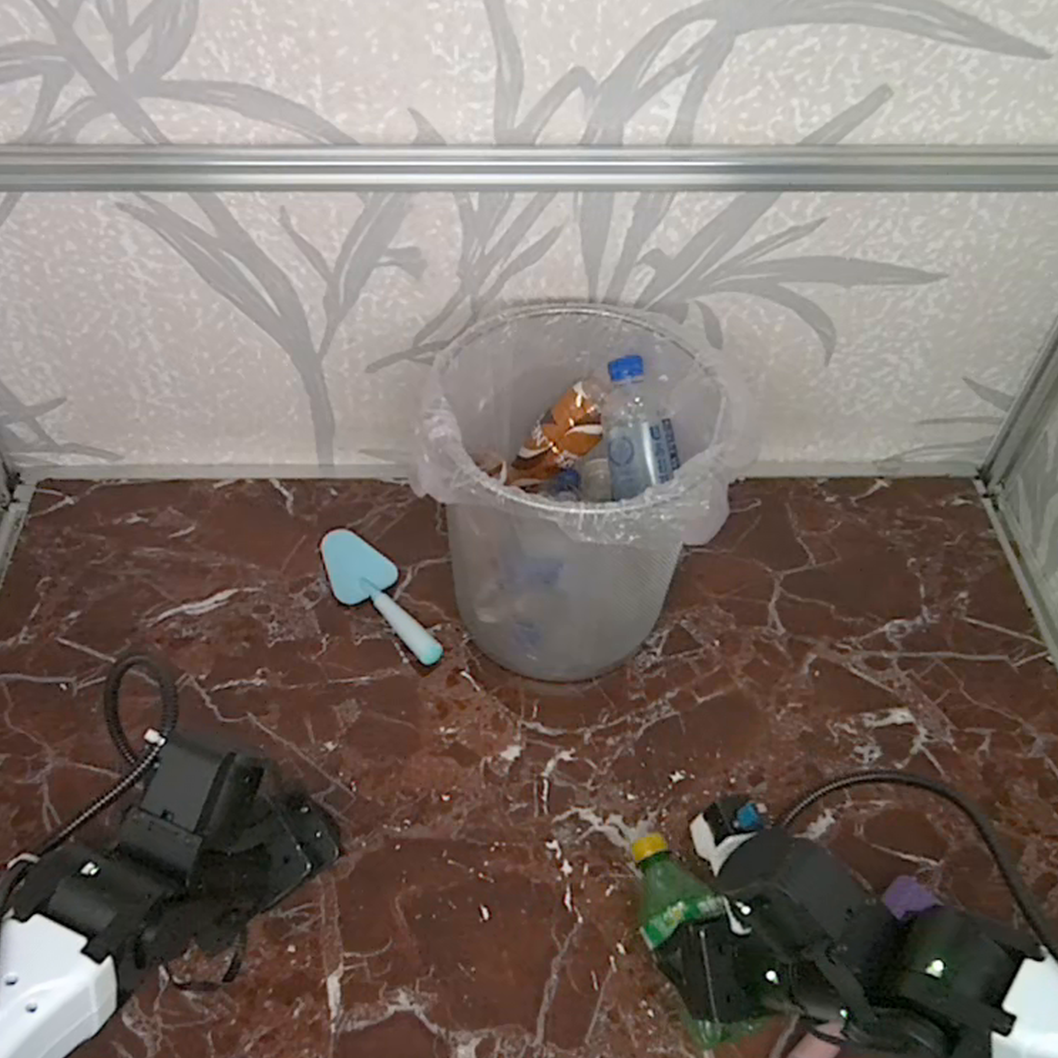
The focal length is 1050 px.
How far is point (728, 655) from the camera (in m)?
1.080
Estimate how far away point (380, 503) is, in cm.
121.5
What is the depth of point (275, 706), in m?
1.041
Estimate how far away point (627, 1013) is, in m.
0.849
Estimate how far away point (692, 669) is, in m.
1.067
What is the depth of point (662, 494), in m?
0.834
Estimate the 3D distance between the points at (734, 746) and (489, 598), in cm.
27.6
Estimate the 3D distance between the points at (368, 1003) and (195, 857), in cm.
31.1
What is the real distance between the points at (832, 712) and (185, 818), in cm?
67.6
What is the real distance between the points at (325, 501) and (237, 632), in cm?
20.6
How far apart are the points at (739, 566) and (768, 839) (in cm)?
54.8
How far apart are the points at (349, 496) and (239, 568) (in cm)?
15.8
